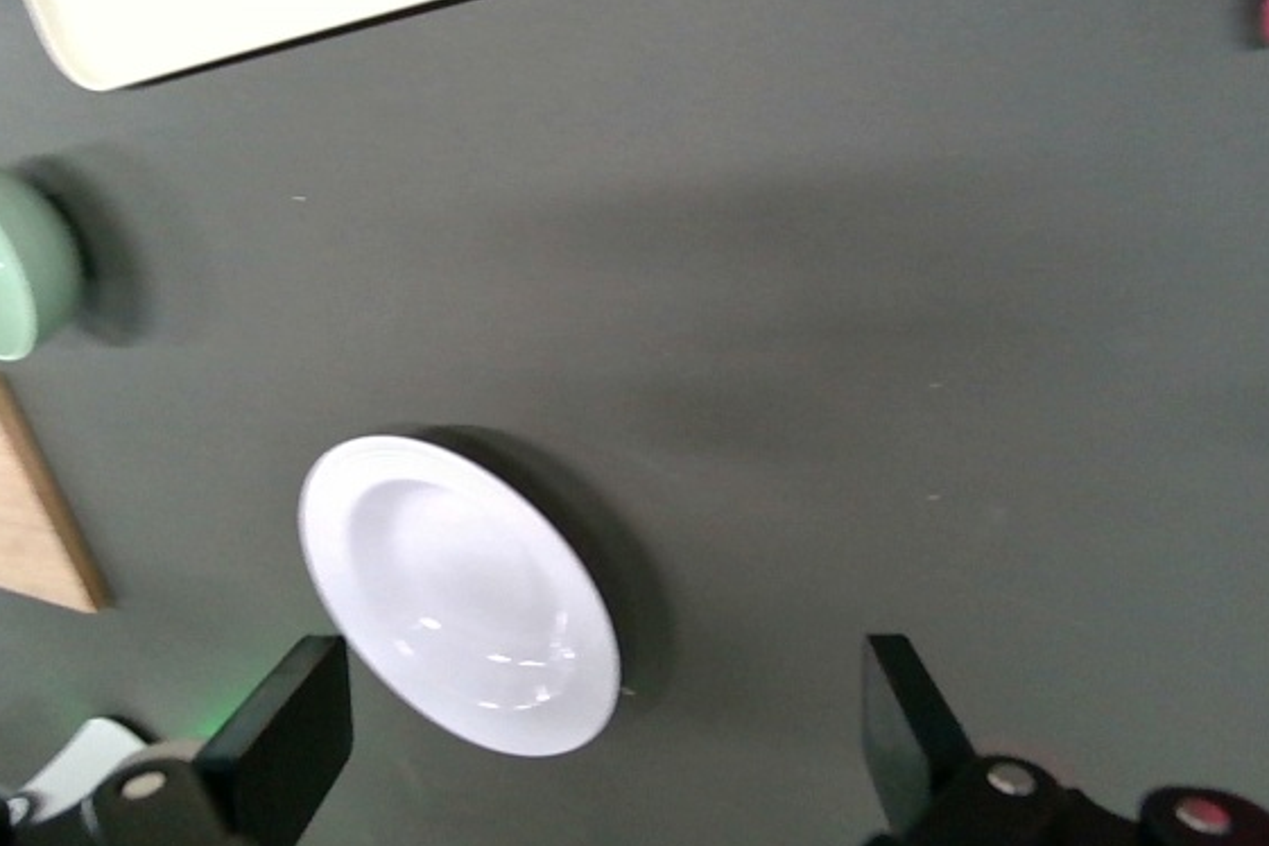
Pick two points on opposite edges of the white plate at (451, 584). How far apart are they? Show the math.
True span ≈ 21.8 cm
Opposite edges: (322, 457), (598, 732)
Apparent span = √((598 − 322)² + (732 − 457)²) = 390 px
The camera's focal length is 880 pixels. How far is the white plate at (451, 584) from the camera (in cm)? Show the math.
Distance = focal length × true span ÷ apparent span = 880 × 21.8 ÷ 390 = 49.2 cm
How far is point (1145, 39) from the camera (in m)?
0.27
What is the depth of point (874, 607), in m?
0.41
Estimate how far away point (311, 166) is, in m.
0.46
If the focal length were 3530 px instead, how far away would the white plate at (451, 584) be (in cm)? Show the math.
Distance = focal length × true span ÷ apparent span = 3530 × 21.8 ÷ 390 = 197.3 cm
